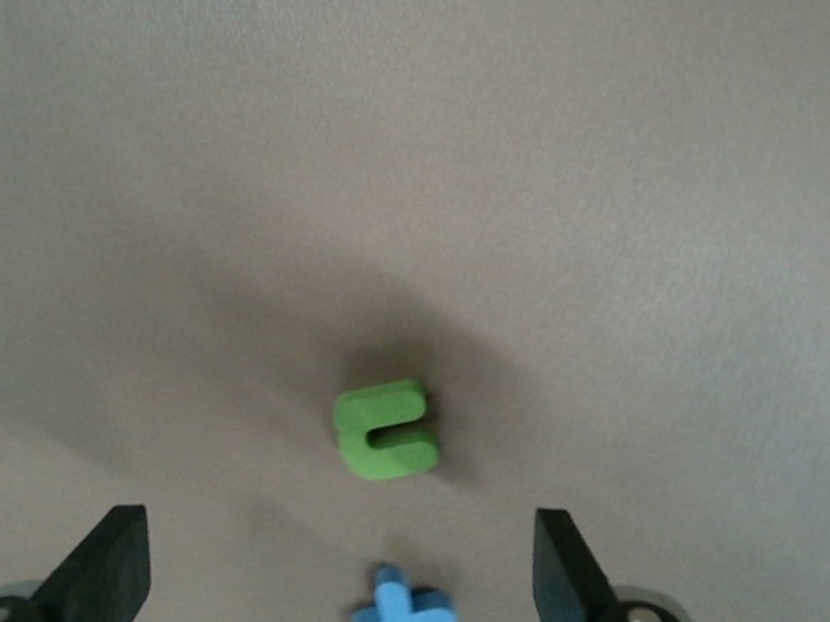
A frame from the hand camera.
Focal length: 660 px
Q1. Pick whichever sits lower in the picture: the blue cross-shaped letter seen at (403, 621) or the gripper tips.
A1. The blue cross-shaped letter seen at (403, 621).

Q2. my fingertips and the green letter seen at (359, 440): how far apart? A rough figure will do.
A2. About 3 cm.

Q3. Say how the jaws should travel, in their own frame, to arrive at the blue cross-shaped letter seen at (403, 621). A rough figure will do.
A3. Right by 2 cm; down by 3 cm; forward by 1 cm.

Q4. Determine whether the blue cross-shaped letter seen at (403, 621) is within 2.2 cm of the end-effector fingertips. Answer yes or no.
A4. No.

